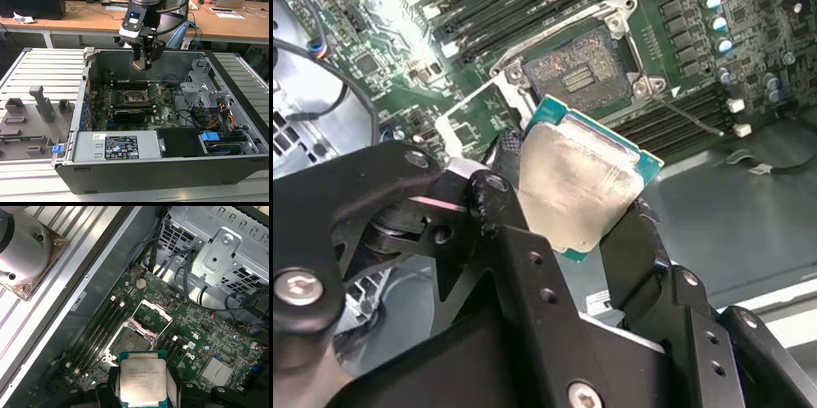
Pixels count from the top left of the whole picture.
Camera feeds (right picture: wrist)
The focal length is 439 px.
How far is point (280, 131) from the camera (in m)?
0.310
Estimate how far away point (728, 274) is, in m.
0.235
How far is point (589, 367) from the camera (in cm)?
6.8
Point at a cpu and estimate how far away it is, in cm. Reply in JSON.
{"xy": [582, 183], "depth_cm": 14.4}
